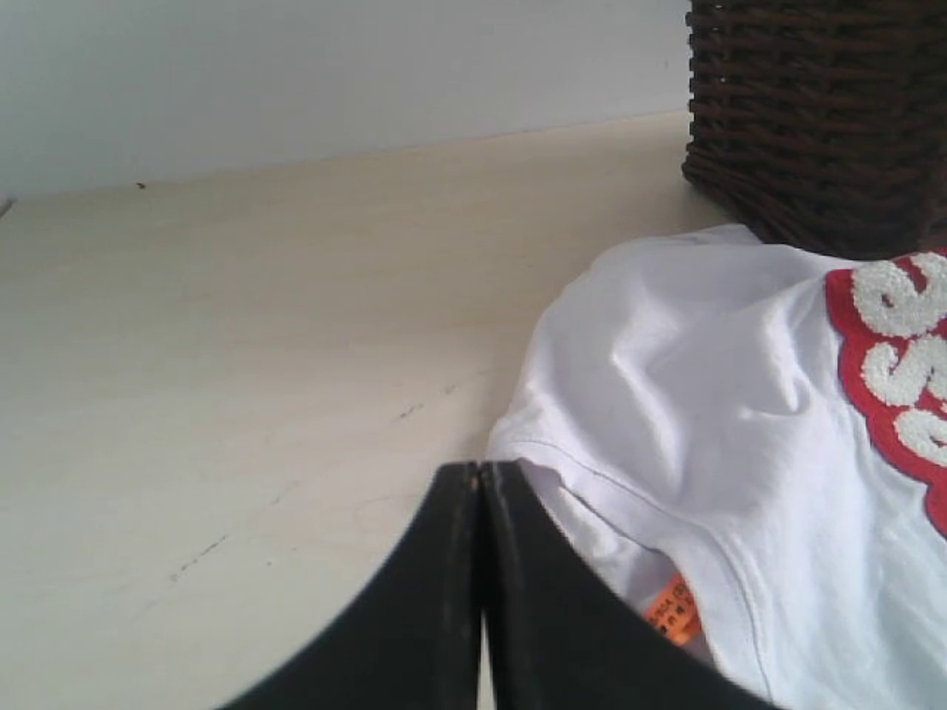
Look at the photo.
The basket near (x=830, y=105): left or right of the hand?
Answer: Right, judging by the image.
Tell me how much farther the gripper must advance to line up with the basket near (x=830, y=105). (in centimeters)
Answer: I'd say 30cm.
